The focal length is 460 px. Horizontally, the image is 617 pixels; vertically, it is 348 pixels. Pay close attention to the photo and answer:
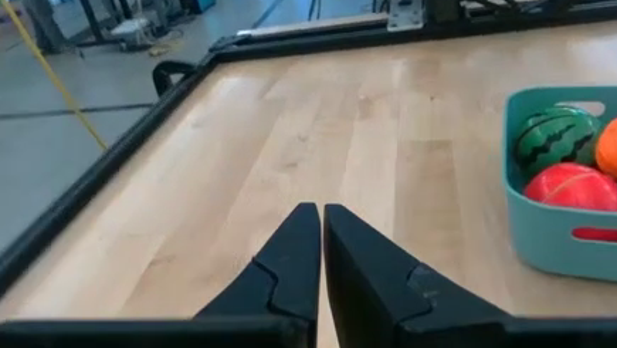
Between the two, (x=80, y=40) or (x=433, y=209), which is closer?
(x=433, y=209)

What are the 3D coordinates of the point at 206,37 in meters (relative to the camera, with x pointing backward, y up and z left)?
(-3.420, 1.043, 0.785)

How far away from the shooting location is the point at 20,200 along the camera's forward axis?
2.044 metres

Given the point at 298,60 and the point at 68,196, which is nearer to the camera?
the point at 68,196

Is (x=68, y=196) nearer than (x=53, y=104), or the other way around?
(x=68, y=196)

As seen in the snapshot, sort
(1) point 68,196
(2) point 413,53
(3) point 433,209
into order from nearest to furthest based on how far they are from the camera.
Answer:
(3) point 433,209 → (1) point 68,196 → (2) point 413,53

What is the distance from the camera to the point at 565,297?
0.276 metres

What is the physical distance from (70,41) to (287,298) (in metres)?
4.758

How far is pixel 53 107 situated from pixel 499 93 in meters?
3.214

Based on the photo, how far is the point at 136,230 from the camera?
40.1cm

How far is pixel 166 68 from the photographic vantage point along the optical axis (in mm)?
683

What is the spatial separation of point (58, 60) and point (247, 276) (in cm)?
472.6

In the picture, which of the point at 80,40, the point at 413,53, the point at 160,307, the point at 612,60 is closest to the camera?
the point at 160,307

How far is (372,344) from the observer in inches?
2.88

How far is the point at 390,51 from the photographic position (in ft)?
2.157

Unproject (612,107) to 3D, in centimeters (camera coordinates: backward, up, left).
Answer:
(-35.3, 5.0, -22.7)

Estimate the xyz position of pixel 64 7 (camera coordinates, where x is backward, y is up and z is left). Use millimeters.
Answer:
(-4484, 1712, 2521)

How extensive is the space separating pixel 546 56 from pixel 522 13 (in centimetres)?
11.7

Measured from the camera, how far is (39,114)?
296.9cm

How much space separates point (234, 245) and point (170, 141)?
223 mm

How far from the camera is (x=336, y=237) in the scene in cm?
9.0

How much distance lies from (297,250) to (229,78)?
0.630 m

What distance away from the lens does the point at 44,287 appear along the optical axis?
355 mm
